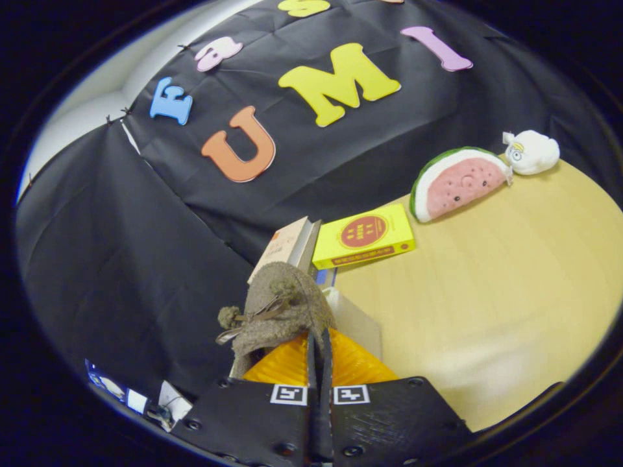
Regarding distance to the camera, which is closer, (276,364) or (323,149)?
(276,364)

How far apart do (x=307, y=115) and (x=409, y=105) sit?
0.369 meters

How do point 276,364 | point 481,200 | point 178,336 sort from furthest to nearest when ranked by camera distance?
point 178,336 > point 481,200 > point 276,364

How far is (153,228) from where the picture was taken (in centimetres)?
77.7

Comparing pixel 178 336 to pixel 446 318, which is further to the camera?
pixel 178 336

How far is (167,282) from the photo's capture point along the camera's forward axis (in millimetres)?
769

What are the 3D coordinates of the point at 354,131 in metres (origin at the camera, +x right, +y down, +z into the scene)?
(0.143, -0.413, 0.647)

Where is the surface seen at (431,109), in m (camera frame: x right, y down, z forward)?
(0.408, -0.508, 0.510)

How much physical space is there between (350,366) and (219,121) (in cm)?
96.6

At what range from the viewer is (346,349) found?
0.354ft

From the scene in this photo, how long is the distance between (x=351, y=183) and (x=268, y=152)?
35.7 cm

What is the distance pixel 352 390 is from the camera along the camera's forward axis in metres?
0.060

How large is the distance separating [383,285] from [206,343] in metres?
0.916

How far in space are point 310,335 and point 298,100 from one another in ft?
2.592

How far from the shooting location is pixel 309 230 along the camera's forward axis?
0.668 m

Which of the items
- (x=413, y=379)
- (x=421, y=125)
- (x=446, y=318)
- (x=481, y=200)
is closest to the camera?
(x=413, y=379)

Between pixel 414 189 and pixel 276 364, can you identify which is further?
pixel 414 189

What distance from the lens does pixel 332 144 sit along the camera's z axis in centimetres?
69.4

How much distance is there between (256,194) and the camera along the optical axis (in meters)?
0.884

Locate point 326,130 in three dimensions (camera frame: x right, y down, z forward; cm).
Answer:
(4.5, -42.6, 66.3)

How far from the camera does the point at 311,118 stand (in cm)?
64.4

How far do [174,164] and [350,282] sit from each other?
101.3 cm

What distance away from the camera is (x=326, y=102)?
0.594 m
